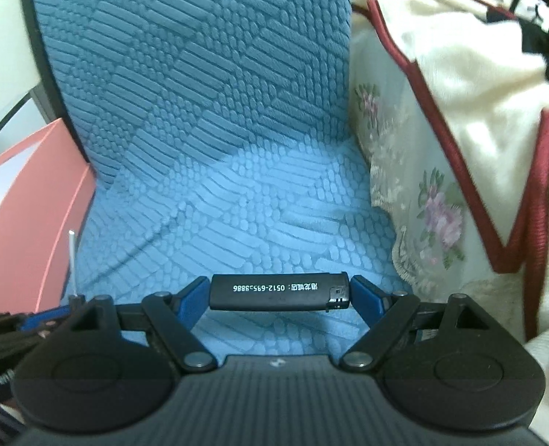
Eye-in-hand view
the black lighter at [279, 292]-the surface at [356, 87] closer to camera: the black lighter at [279, 292]
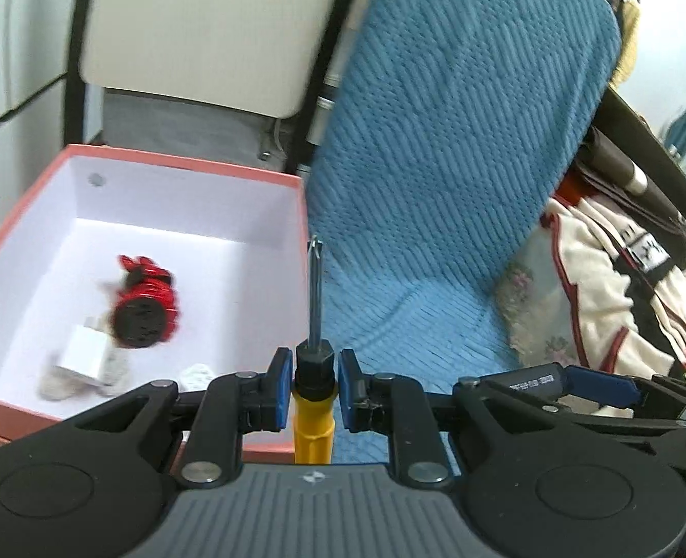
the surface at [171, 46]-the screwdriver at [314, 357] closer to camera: the screwdriver at [314, 357]
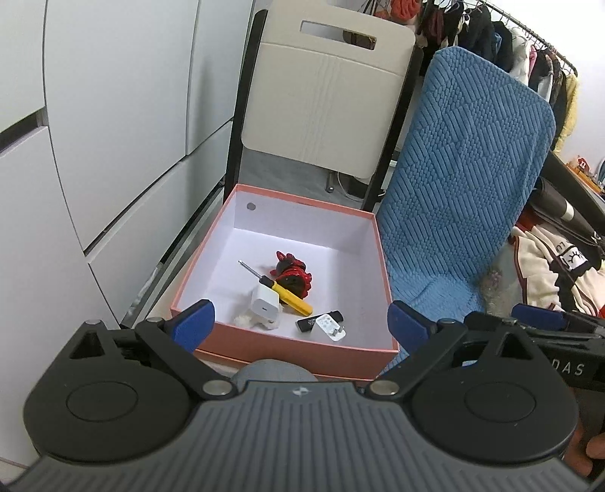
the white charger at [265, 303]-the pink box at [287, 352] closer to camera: the pink box
